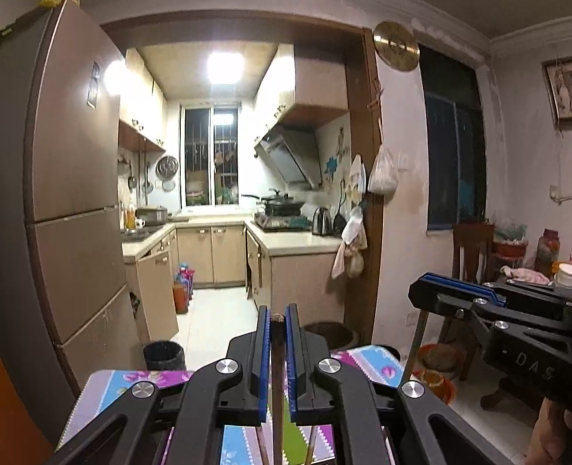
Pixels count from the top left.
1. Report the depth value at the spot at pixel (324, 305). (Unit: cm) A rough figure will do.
around 176 cm
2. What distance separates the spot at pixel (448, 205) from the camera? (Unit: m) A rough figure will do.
around 1.67 m
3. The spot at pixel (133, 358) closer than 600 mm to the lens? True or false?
false
